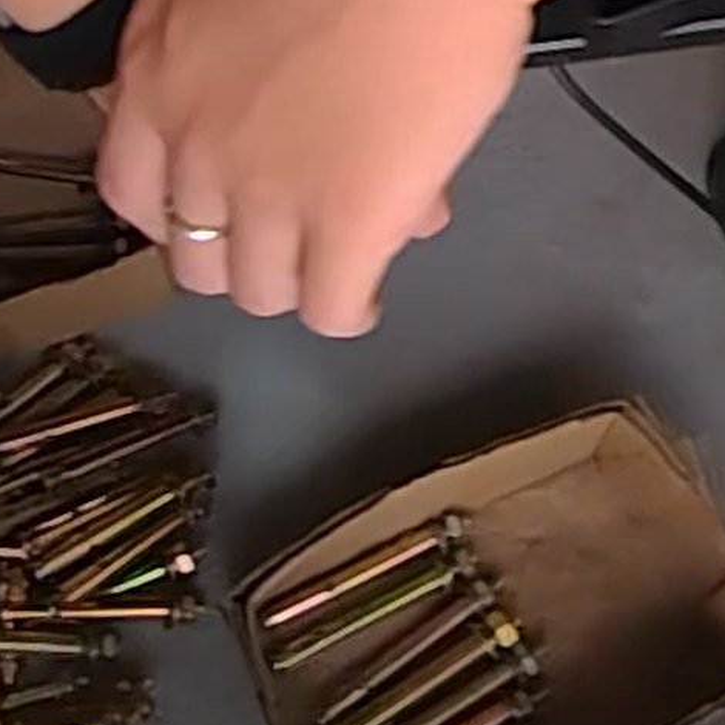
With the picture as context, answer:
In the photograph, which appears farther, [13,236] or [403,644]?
[13,236]

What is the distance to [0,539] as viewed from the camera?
1.881 feet

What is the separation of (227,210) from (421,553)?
1.186 feet

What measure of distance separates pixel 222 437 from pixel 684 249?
28.4 cm

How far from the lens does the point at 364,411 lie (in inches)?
25.83

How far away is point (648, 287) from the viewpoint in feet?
2.25

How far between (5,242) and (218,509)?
188mm

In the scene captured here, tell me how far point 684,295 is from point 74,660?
383mm

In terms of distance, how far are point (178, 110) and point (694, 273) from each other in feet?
1.61

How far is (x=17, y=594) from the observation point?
57.2 centimetres

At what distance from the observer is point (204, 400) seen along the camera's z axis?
2.083 feet

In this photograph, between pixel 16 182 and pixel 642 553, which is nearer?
pixel 642 553

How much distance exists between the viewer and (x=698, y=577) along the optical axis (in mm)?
581

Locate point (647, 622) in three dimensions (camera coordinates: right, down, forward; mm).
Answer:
(137, 125, 581)

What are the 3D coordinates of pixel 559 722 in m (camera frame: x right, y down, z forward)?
(0.093, 0.171, 0.572)

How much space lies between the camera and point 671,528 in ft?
1.96

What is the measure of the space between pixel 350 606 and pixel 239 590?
0.07 meters

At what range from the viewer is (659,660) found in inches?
22.42

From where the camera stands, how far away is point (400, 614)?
0.59 m

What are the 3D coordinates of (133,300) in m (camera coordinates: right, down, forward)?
(-0.116, -0.031, 0.608)
